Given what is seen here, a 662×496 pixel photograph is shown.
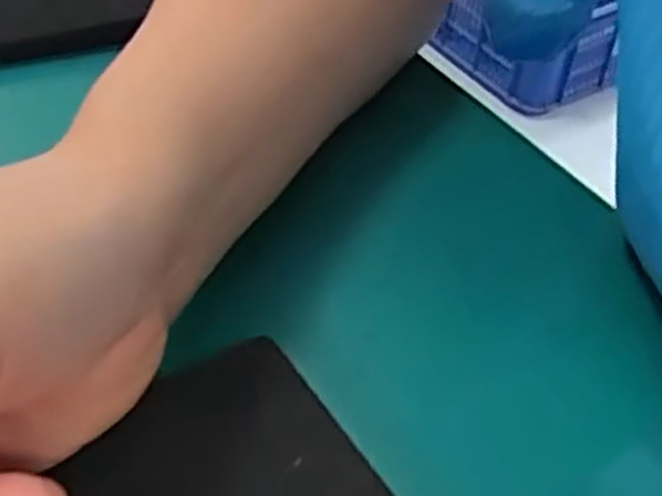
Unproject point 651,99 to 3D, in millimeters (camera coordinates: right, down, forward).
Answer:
(80, -37, 227)

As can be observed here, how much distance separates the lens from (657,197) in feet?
0.761

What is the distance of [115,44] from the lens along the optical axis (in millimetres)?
340

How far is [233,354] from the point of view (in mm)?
231

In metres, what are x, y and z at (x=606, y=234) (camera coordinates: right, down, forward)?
(0.086, -0.004, 0.286)

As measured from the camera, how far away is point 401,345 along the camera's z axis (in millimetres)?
262

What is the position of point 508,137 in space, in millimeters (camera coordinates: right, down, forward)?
(63, -40, 322)

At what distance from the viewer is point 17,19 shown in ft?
1.094

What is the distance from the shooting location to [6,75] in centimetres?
33.1

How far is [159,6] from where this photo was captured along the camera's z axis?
0.857 feet

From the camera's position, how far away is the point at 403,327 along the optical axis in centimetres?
26.7

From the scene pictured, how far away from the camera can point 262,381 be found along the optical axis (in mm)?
227
